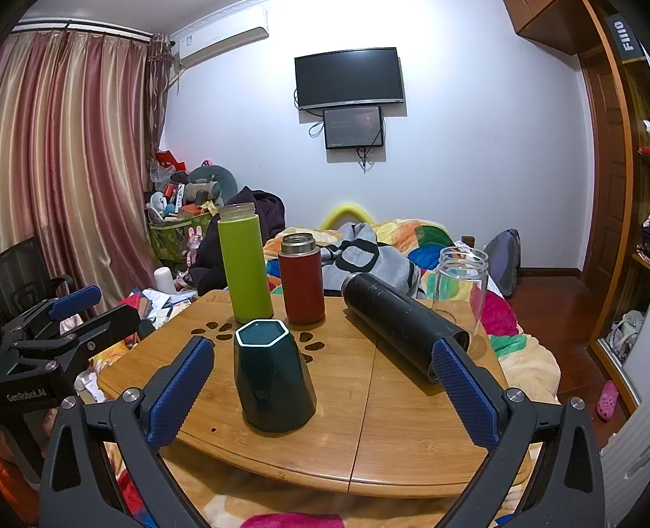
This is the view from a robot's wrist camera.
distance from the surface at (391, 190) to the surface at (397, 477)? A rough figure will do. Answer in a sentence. The surface at (397, 477) lies at a distance from the surface at (391, 190) of about 1.8 m.
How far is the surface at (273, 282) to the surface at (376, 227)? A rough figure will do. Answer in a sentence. distance from the surface at (273, 282) to the surface at (376, 227) is roughly 0.6 m
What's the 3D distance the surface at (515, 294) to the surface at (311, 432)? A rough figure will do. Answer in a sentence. The 3D distance between the surface at (515, 294) and the surface at (311, 432) comes to 2.0 m.
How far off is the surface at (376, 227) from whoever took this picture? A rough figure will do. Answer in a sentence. The surface at (376, 227) has a depth from the camera of 1.2 m.
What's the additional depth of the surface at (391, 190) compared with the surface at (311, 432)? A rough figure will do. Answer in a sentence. Subtracting the depth of the surface at (311, 432) from that of the surface at (391, 190) gives 1.6 m.
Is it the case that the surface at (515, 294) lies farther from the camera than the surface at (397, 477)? yes
